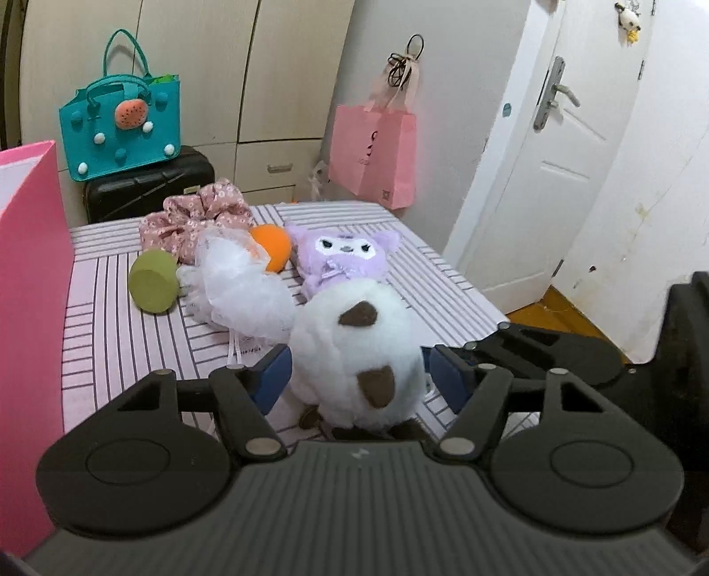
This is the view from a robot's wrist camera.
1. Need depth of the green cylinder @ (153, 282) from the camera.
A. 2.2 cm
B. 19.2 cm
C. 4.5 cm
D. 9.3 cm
B. 19.2 cm
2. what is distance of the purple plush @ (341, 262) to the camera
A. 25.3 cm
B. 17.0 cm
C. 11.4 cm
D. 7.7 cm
A. 25.3 cm
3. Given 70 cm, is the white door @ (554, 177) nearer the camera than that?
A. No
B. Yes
A. No
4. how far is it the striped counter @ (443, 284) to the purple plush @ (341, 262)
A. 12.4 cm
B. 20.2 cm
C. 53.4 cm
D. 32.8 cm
A. 12.4 cm
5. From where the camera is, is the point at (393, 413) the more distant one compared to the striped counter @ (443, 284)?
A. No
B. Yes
A. No
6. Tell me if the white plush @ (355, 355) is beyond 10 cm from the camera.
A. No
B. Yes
B. Yes
